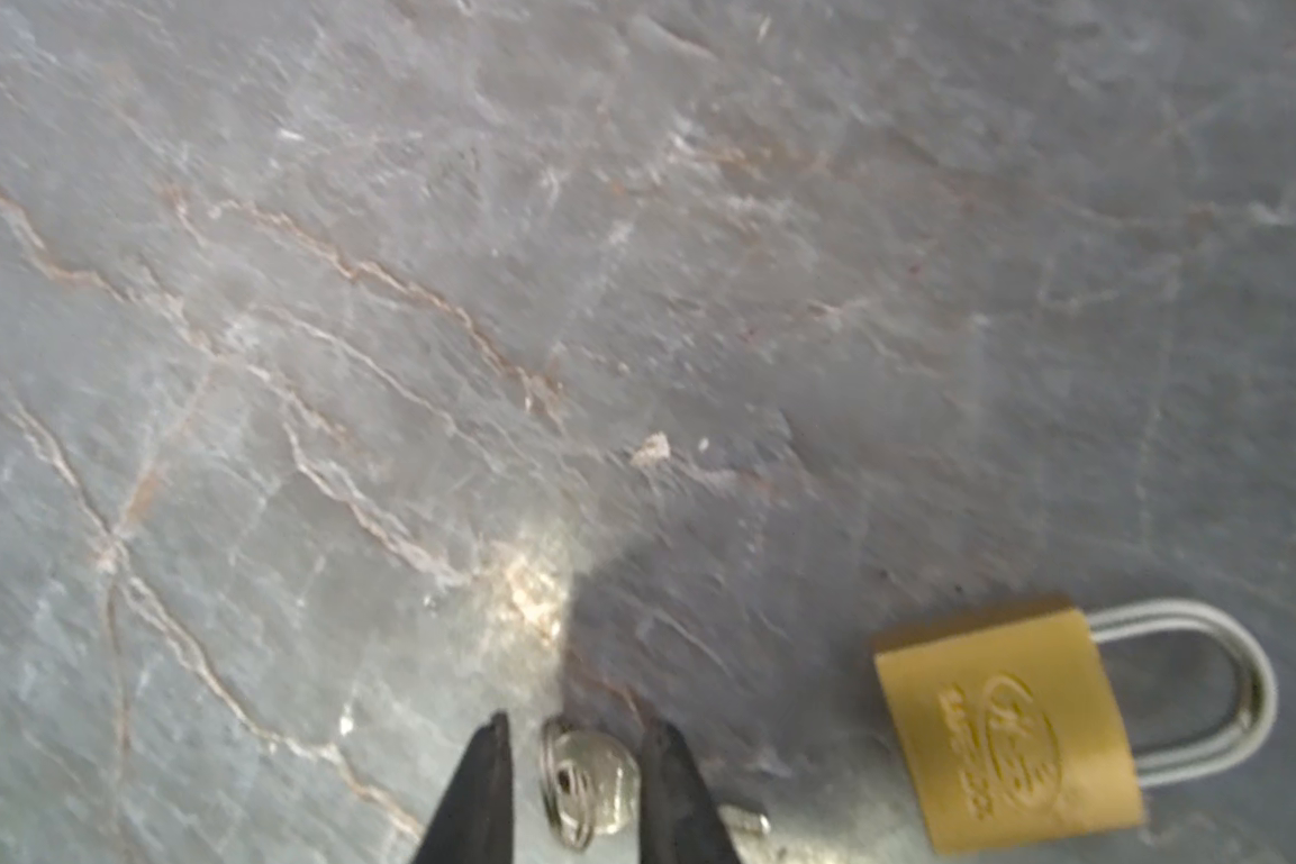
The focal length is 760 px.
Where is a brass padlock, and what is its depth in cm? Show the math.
Pixel: (999, 691)
Edges: (902, 748), (1273, 676)
Apparent size = √((1273 − 902)² + (748 − 676)²) = 378 px
Physical size ≈ 4.3 cm
Depth = focal length × physical size / apparent size = 760 × 4.3 / 378 = 8.6 cm
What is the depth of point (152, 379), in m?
0.128
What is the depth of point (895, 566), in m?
0.102
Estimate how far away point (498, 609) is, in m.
0.115
